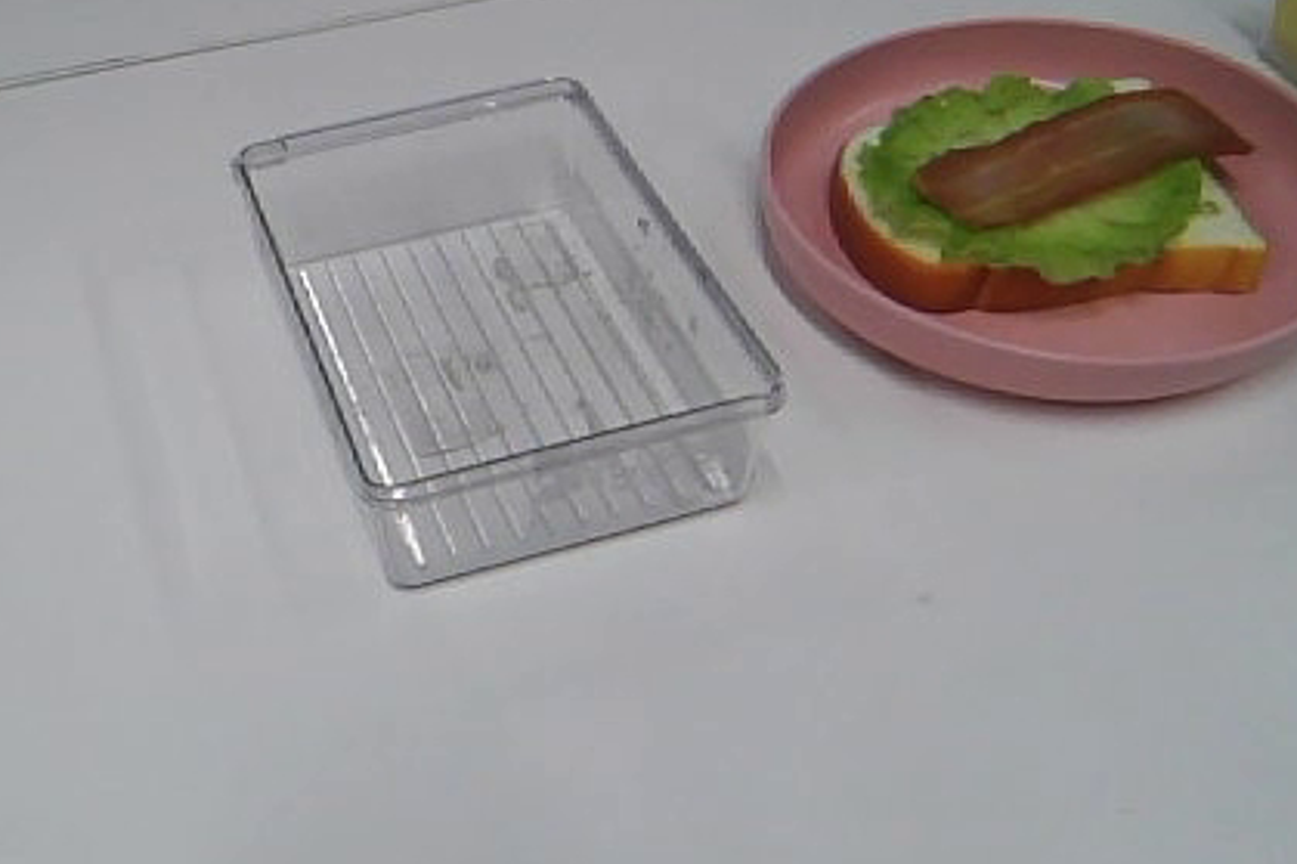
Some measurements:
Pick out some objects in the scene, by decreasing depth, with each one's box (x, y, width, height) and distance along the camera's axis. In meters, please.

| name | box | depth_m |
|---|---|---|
| brown bacon strip | [913, 90, 338, 136] | 0.548 |
| green lettuce leaf | [861, 74, 343, 208] | 0.533 |
| bread slice | [830, 127, 439, 186] | 0.530 |

